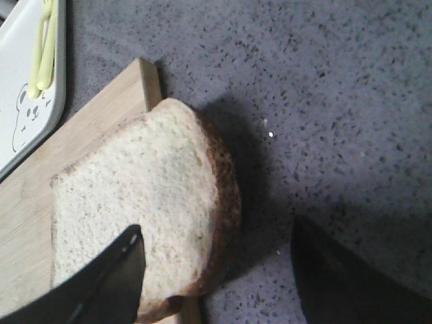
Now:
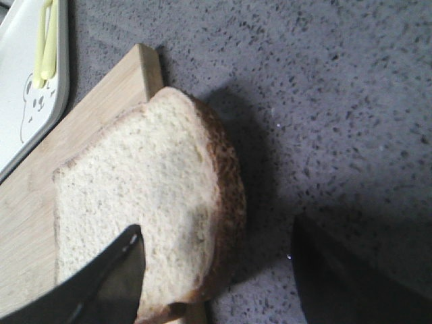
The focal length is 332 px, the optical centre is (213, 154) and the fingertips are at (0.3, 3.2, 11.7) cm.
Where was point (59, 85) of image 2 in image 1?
[56, 95]
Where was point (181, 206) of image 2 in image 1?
[181, 206]
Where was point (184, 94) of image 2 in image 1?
[185, 105]
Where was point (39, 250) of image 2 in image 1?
[32, 255]
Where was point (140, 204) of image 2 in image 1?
[140, 206]
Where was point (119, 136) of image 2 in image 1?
[121, 143]
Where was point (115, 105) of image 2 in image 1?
[115, 115]
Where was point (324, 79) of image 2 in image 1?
[312, 93]
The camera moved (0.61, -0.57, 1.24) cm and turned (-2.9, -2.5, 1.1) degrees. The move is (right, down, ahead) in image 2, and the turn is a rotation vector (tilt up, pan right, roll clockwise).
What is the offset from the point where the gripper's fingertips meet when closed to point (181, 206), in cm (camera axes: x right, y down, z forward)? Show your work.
In image 1: (181, 206)
Lens distortion: small
With the camera's turn undone = (181, 206) rotated by (2.9, 2.5, -1.1) degrees = (197, 189)
Shift in y = 189 - 206 = -17 px
Pixels from centre = 189 - 154 = 35 px
Depth = (focal length * move down - pixels from centre * move ahead) / shift = (332 * (-0.57) - 35 * 1.24) / (-17) = (-189.24 - 43.4) / (-17) = -232.64 / (-17) = 13.7 cm
Right of the camera = (x - centre x) * depth / focal length = (181 - 213) * 13.7 / 332 = -1.3 cm
Down from the camera = (y - centre y) * depth / focal length = (206 - 154) * 13.7 / 332 = 2.1 cm
From the fingertips = (right, down, depth) - fingertips = (-1.3, 2.1, 13.7) - (0.3, 3.2, 11.7) = (-1.6, -1.1, 2.0) cm
Would the fingertips close on that exact spot? no
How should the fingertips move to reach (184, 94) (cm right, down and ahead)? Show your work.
In image 1: (185, 105)
Lens distortion: small
With the camera's turn undone = (185, 105) rotated by (2.9, 2.5, -1.1) degrees = (198, 88)
Shift in x = 198 - 184 = 14 px
Pixels from centre = 198 - 213 = -15 px
Depth = (focal length * move right - pixels from centre * move ahead) / shift = (332 * 0.61 - (-15) * 1.24) / 14 = (202.52 - (-18.6)) / 14 = 221.12 / 14 = 15.8 cm
Right of the camera = (x - centre x) * depth / focal length = (184 - 213) * 15.8 / 332 = -1.4 cm
Down from the camera = (y - centre y) * depth / focal length = (94 - 154) * 15.8 / 332 = -2.9 cm
From the fingertips = (right, down, depth) - fingertips = (-1.4, -2.9, 15.8) - (0.3, 3.2, 11.7) = (-1.7, -6.1, 4.1) cm
Would the fingertips close on that exact spot? no
